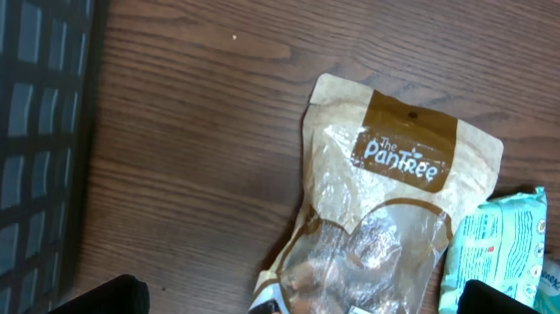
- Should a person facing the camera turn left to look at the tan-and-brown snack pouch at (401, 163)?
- yes
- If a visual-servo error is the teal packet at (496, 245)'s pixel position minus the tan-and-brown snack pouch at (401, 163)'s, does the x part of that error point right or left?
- right
